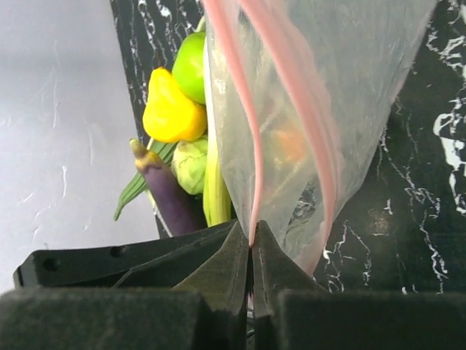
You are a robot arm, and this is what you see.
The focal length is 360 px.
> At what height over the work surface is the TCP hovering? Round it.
The drop is 0.25 metres.
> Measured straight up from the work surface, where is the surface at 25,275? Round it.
Its height is 0.32 metres.
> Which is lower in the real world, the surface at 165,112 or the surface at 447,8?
It's the surface at 447,8.
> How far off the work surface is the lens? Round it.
The camera is at 0.35 metres.
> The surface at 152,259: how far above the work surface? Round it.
It's 0.26 metres up.
